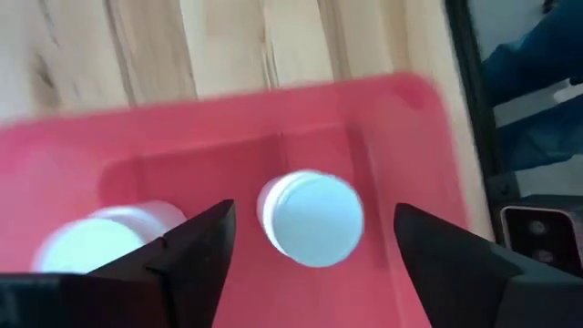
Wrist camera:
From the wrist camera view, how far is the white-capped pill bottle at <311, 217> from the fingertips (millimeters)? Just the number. 5
